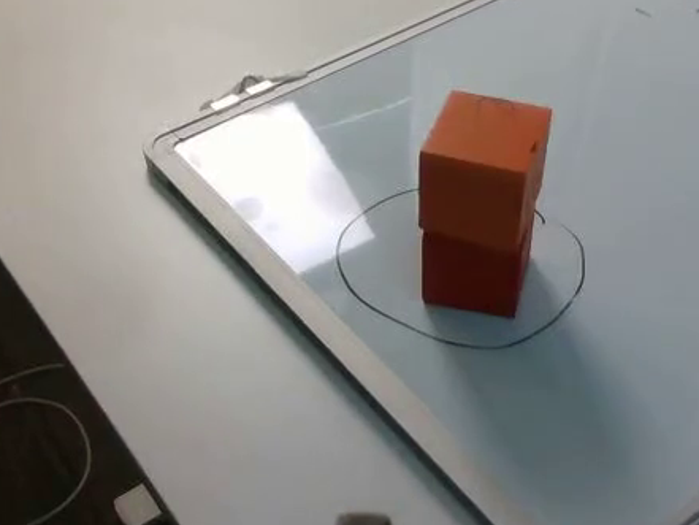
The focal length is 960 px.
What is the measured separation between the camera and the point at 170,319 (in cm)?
51.0

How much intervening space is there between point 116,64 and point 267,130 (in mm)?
140

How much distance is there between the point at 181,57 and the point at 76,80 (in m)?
0.073

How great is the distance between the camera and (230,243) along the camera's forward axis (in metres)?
0.541

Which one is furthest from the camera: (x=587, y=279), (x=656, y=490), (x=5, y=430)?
(x=5, y=430)

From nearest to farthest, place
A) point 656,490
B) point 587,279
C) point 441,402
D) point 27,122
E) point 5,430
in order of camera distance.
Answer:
point 656,490 < point 441,402 < point 587,279 < point 27,122 < point 5,430

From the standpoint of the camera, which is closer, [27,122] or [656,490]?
[656,490]

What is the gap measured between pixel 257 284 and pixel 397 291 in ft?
0.252

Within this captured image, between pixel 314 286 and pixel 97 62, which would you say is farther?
pixel 97 62

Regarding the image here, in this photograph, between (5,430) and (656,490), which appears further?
(5,430)

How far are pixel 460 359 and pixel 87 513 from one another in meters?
1.013

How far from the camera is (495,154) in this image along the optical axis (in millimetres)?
431

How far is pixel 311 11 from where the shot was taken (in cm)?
72.8

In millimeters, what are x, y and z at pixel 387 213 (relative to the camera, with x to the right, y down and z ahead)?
(22, -28, 558)

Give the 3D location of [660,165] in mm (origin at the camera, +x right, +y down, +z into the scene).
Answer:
(184, -57, 578)

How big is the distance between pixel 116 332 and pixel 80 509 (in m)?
0.938

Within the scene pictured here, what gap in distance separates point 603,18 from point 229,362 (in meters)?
0.388

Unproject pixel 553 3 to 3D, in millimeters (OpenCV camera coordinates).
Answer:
(147, -186, 714)

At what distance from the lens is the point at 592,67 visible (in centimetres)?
65.4

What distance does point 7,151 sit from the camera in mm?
616

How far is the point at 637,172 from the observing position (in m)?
0.574

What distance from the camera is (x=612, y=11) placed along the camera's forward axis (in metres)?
0.702

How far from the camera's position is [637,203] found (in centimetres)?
55.5
